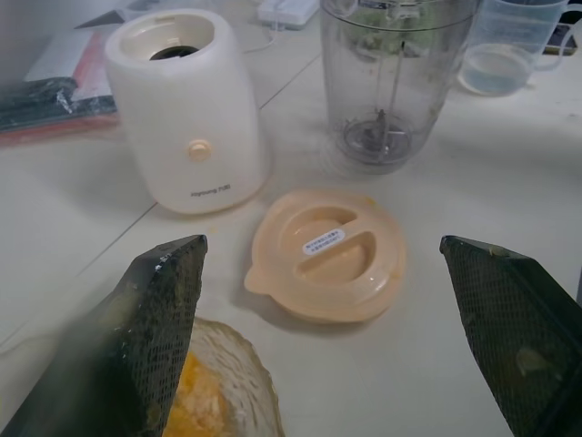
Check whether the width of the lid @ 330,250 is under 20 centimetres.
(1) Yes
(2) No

1

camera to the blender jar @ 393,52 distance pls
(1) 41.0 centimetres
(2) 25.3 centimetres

2

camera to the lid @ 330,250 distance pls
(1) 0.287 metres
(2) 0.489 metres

1

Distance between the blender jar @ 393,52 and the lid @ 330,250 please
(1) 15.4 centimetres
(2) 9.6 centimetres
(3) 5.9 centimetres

1

